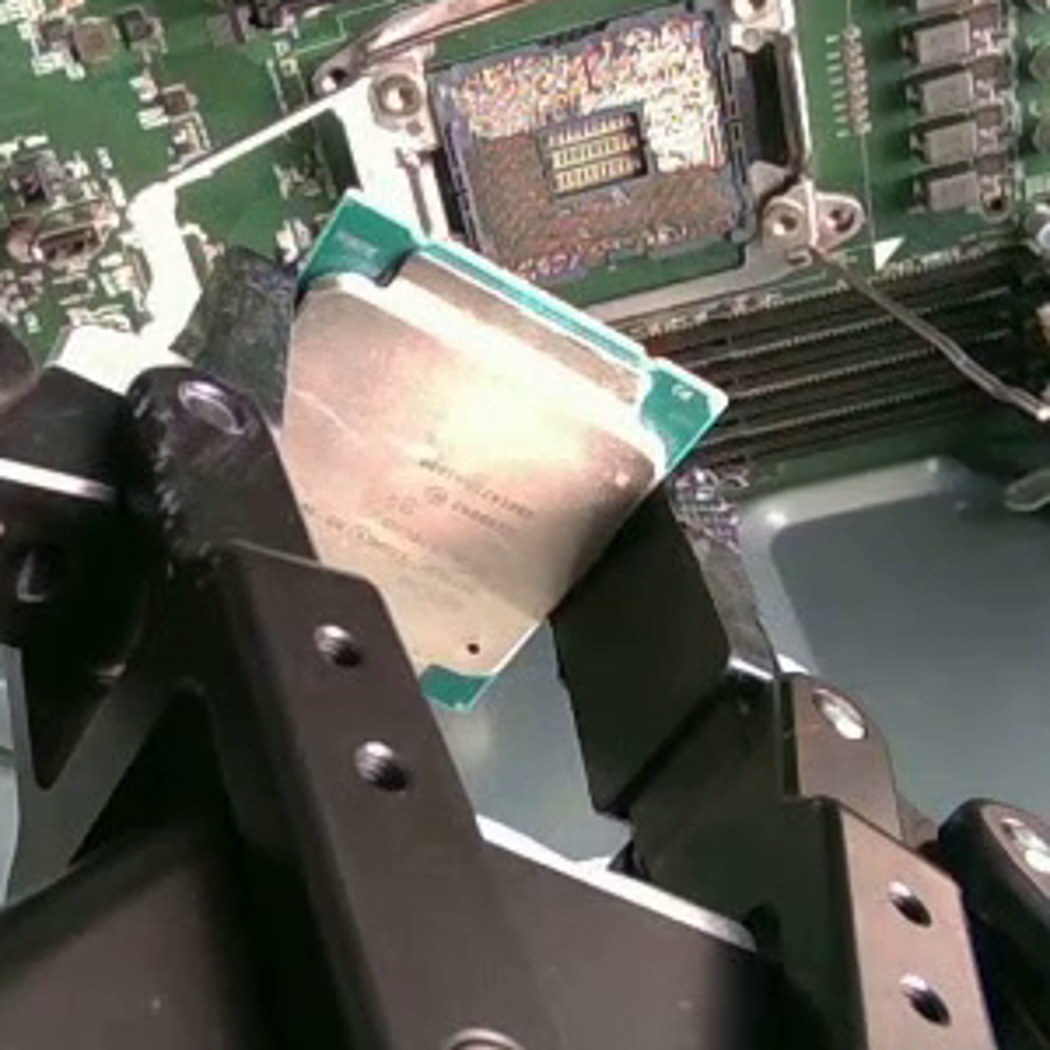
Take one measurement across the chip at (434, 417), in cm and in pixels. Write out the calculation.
Real size ≈ 4.2 cm
Edges: (299, 300), (593, 555)
Size in the image = √((593 - 299)² + (555 - 300)²) = 389 px
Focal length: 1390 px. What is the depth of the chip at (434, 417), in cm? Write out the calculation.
Depth = focal length × real size / size in the image = 1390 × 4.2 / 389 = 15.0 cm
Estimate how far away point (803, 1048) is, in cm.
8.3
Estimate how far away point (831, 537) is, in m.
0.32
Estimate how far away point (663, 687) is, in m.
0.13
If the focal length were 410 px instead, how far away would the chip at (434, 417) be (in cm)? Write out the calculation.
Depth = focal length × real size / size in the image = 410 × 4.2 / 389 = 4.4 cm
